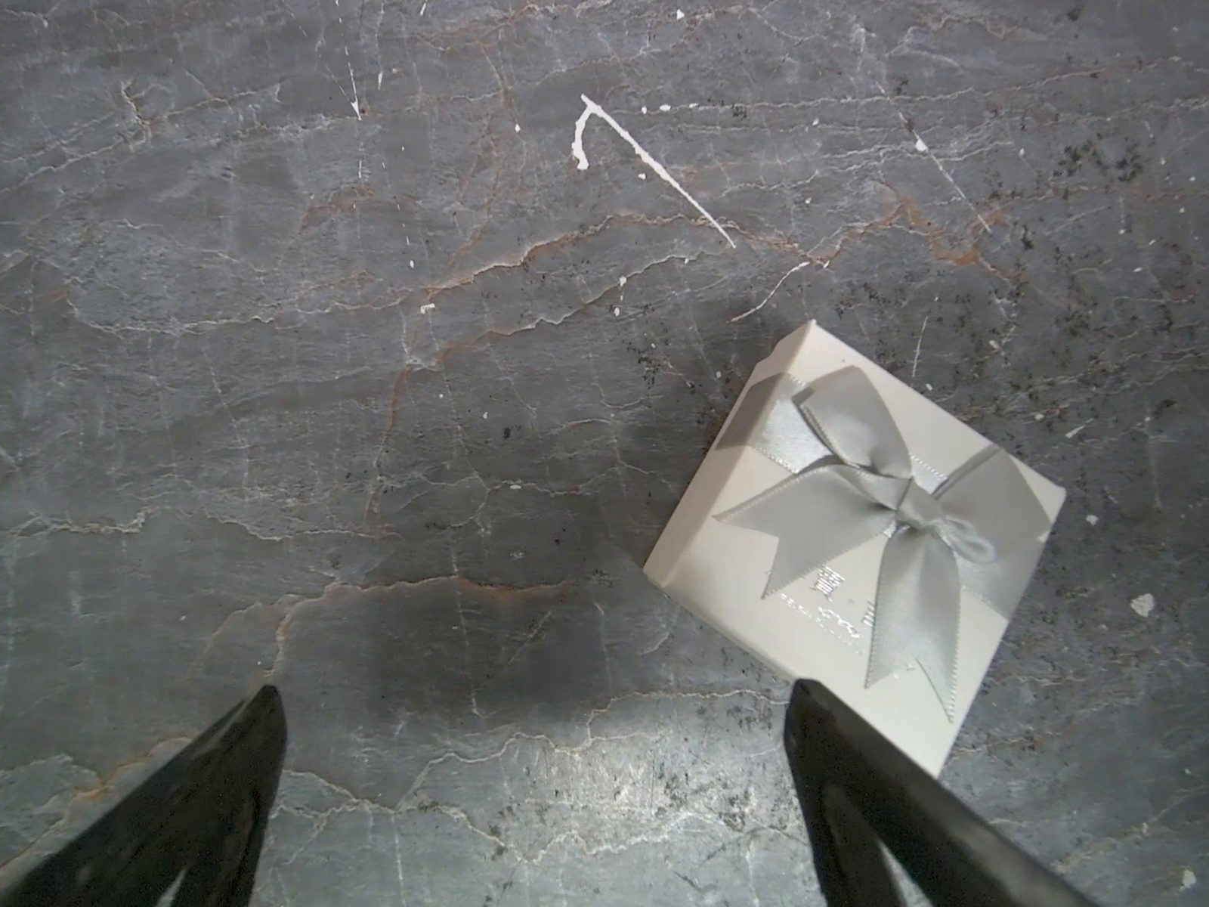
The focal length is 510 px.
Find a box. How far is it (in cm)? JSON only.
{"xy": [807, 628], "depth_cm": 11.9}
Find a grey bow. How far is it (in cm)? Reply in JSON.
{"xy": [973, 524], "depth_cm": 11.9}
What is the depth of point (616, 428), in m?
0.158
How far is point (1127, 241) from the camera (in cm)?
17.5
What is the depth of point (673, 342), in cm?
16.2
